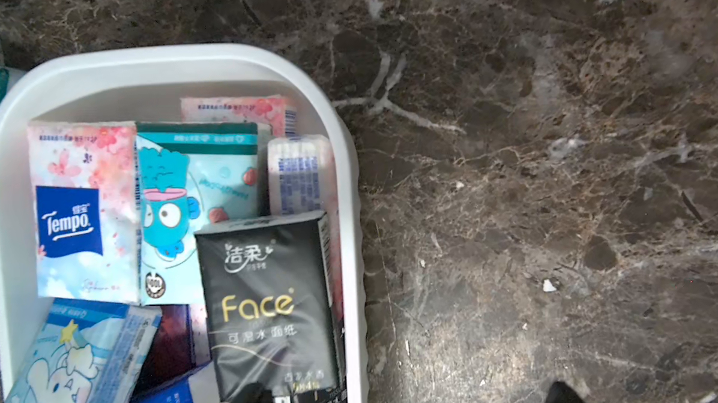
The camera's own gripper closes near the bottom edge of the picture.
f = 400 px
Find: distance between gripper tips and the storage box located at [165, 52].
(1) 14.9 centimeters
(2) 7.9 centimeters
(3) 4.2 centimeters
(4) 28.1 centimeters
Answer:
(1) 14.9 centimeters
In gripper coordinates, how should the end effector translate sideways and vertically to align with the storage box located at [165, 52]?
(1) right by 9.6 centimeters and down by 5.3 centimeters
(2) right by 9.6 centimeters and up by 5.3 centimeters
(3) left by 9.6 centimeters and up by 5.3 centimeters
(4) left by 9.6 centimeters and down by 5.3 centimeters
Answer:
(3) left by 9.6 centimeters and up by 5.3 centimeters
